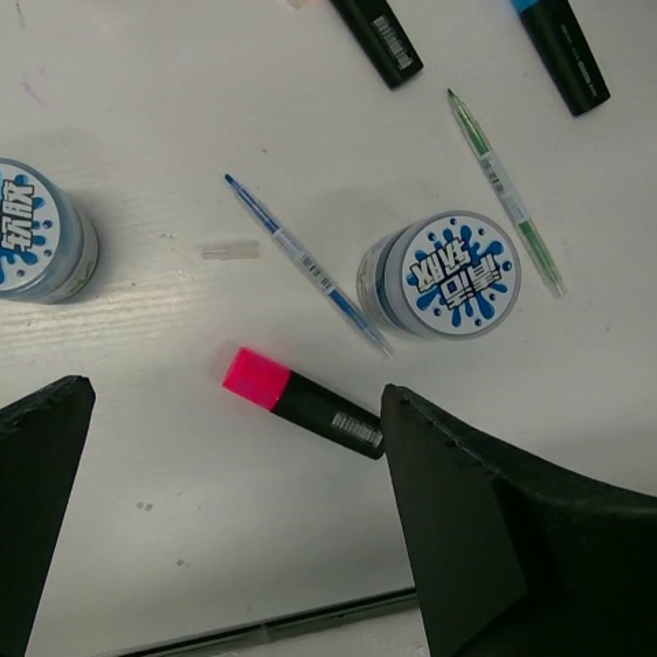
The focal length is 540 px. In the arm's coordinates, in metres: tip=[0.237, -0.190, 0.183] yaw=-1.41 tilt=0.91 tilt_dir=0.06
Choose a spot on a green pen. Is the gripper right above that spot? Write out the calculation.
Green pen: at (498, 178)
Spot straight below the gripper: (211, 368)
Offset right in the picture ≈ 0.177 m
Offset up in the picture ≈ 0.117 m
Picture right, in the arm's axes = (cos(yaw), sin(yaw)) = (cos(-1.41), sin(-1.41)) = (0.160, -0.987)
Picture up, in the arm's axes = (-sin(yaw), cos(yaw)) = (0.987, 0.160)
Move = offset right × picture right + offset up × picture up = 0.177 × (0.160, -0.987) + 0.117 × (0.987, 0.160) = (0.144, -0.156) m
Target = tip + move = (0.237, -0.190) + (0.144, -0.156) = (0.381, -0.346) m
Distance to move = √(0.144² + (-0.156)²) = 0.212 m
Lined up (within 0.02 m)? 0.212 ≥ 0.02, so no
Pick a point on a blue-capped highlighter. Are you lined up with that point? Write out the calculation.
Blue-capped highlighter: at (550, 23)
Spot straight below the gripper: (211, 368)
Offset right in the picture ≈ 0.202 m
Offset up in the picture ≈ 0.207 m
Picture right, in the arm's axes = (cos(yaw), sin(yaw)) = (cos(-1.41), sin(-1.41)) = (0.160, -0.987)
Picture up, in the arm's axes = (-sin(yaw), cos(yaw)) = (0.987, 0.160)
Move = offset right × picture right + offset up × picture up = 0.202 × (0.160, -0.987) + 0.207 × (0.987, 0.160) = (0.237, -0.166) m
Target = tip + move = (0.237, -0.190) + (0.237, -0.166) = (0.474, -0.356) m
Distance to move = √(0.237² + (-0.166)²) = 0.289 m
Lined up (within 0.02 m)? 0.289 ≥ 0.02, so no
